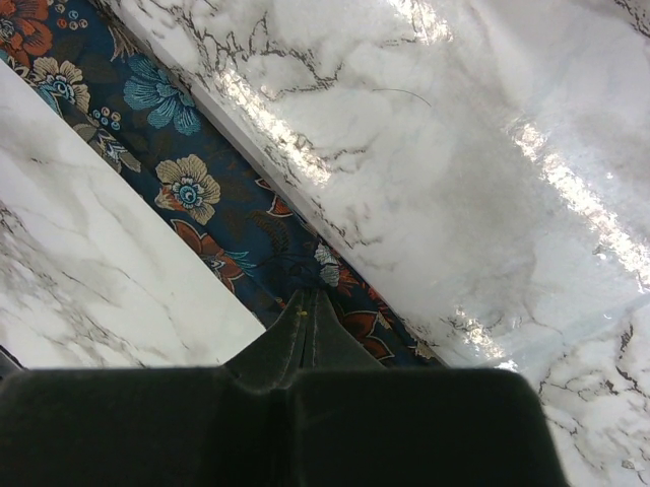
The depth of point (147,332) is 185 mm.
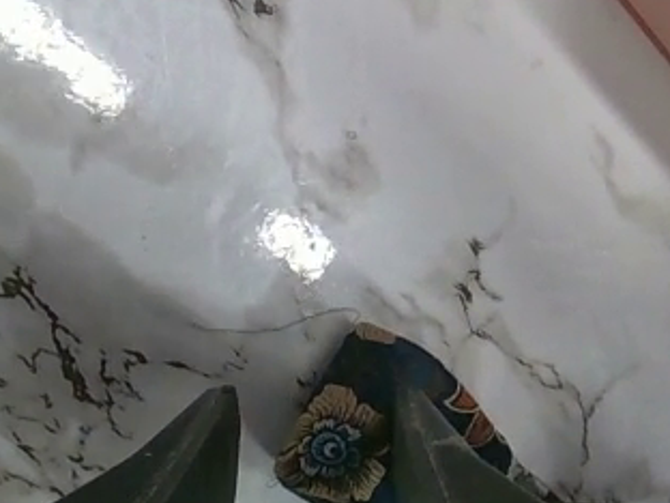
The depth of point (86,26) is 146 mm.
